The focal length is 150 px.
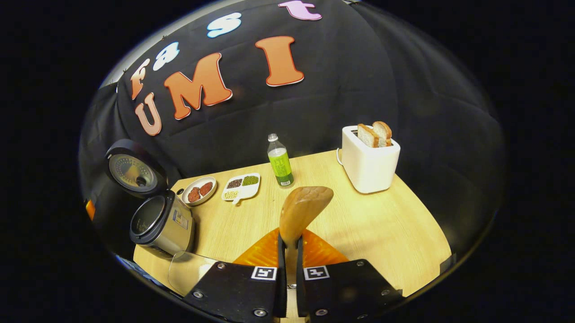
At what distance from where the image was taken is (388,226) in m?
0.270

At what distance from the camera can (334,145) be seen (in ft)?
2.217

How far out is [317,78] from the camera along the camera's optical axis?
1.616 feet

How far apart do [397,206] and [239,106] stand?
72.7 cm

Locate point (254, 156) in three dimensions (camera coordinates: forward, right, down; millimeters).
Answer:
(713, -175, -43)

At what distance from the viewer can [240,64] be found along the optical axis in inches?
17.42

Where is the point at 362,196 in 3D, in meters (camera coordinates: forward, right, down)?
(0.387, 0.225, 0.112)

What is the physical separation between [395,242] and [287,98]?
0.676m

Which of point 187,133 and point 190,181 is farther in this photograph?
point 190,181

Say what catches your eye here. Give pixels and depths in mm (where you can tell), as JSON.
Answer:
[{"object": "rice cooker", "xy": [160, 222]}, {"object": "wooden spoon", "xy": [302, 211], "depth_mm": 94}, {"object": "table", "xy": [395, 242], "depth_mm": 221}]

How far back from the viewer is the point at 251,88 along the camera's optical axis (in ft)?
1.692

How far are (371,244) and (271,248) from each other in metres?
0.291

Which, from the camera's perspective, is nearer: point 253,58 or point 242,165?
point 253,58

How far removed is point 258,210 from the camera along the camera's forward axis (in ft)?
1.434

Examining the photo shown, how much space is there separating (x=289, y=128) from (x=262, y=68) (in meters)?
0.335

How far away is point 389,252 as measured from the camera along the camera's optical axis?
0.673ft

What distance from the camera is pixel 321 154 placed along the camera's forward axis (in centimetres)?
67.0

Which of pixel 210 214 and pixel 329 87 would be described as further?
pixel 329 87
